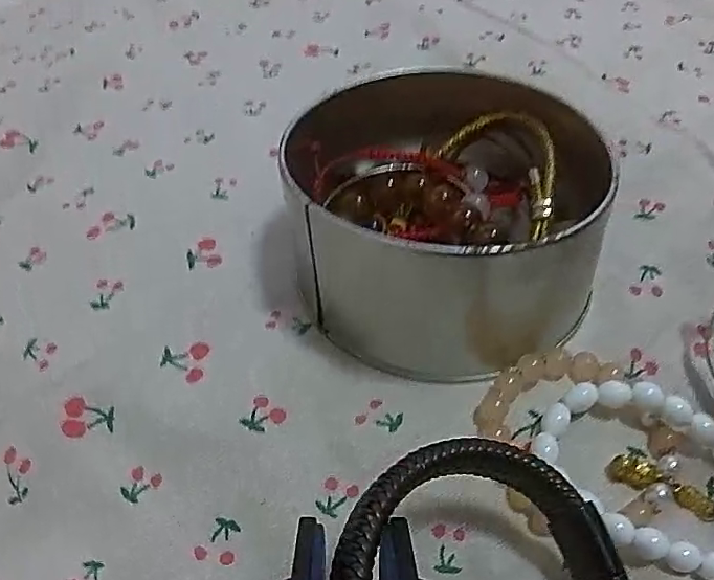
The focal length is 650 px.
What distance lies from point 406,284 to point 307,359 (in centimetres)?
4.2

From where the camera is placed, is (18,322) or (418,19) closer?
(18,322)

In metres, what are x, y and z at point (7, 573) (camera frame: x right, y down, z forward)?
(-0.099, 0.077, 0.149)

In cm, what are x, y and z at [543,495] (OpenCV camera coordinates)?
(4.1, 4.4, 13.1)

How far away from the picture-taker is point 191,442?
0.171 meters

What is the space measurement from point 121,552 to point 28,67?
0.299 m

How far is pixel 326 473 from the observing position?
16.3 centimetres

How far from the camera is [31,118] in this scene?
284 mm

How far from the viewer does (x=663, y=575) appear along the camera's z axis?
5.43 inches

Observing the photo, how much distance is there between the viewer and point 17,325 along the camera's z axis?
0.653 ft

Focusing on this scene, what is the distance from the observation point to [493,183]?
0.741 feet

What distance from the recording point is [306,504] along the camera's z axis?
15.8cm

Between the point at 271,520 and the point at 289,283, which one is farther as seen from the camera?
the point at 289,283

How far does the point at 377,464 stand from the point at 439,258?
0.184ft

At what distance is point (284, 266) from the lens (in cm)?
21.1

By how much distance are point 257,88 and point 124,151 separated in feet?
0.229

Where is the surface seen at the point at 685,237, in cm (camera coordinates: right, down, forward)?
(11.6, -2.2, 20.9)

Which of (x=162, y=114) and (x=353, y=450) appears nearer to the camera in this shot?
(x=353, y=450)

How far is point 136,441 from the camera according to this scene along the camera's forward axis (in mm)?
172

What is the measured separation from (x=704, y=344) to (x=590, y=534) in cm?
9.0

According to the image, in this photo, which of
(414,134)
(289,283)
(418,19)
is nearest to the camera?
(289,283)

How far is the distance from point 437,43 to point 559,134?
134mm

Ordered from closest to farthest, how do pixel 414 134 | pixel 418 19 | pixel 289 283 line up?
pixel 289 283
pixel 414 134
pixel 418 19
